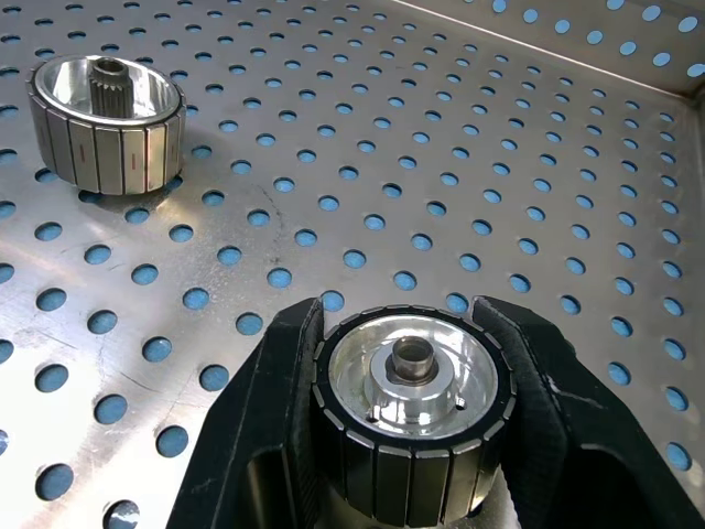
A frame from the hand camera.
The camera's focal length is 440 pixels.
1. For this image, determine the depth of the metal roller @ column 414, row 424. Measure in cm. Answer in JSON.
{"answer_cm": 7.3}
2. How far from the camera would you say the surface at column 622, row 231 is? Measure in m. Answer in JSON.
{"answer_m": 0.153}
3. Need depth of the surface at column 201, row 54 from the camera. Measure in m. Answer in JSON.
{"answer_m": 0.183}
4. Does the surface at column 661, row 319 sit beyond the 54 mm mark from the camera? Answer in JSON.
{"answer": true}
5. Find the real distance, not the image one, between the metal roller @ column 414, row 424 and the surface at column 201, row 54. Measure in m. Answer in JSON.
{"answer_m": 0.177}
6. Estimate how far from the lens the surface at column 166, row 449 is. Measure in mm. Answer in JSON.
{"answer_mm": 94}
